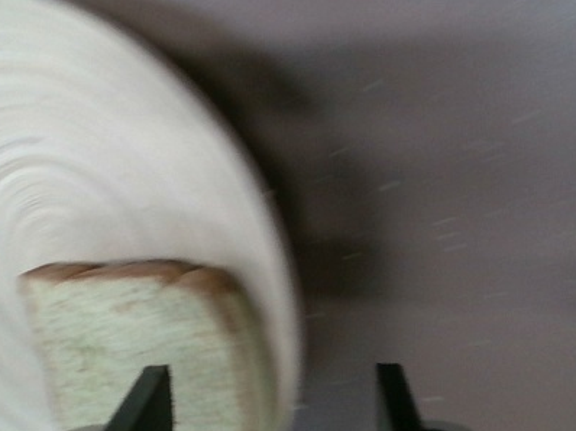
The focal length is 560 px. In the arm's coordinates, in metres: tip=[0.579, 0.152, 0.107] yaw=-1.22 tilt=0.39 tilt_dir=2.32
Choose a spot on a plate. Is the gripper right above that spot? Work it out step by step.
Plate: pixel (20, 139)
Where the gripper would land: (363, 258)
Offset right in the picture ≈ -0.184 m
Offset up in the picture ≈ 0.048 m
Picture right, in the arm's axes = (cos(yaw), sin(yaw)) = (cos(-1.22), sin(-1.22)) = (0.344, -0.939)
Picture up, in the arm's axes = (-sin(yaw), cos(yaw)) = (0.939, 0.344)
Move = offset right × picture right + offset up × picture up = -0.184 × (0.344, -0.939) + 0.048 × (0.939, 0.344) = (-0.018, 0.189) m
New position = tip + move = (0.579, 0.152) + (-0.018, 0.189) = (0.561, 0.341) m
Distance to move = √((-0.018)² + 0.189²) = 0.190 m
Lined up (within 0.02 m)? 0.190 ≥ 0.02, so no
